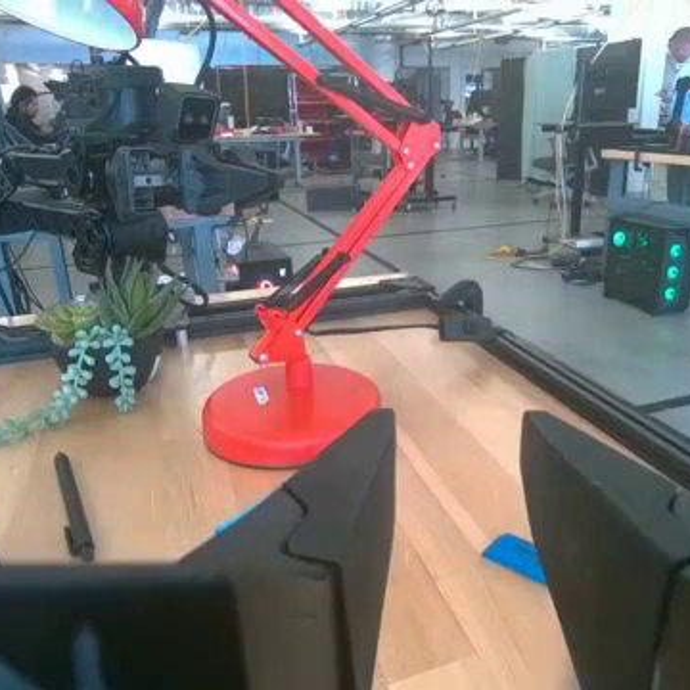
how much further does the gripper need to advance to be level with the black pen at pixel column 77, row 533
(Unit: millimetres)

223

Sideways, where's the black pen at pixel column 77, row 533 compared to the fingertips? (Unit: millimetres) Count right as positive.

-215

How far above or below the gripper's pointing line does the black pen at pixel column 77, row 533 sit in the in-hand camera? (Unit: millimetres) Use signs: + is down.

189

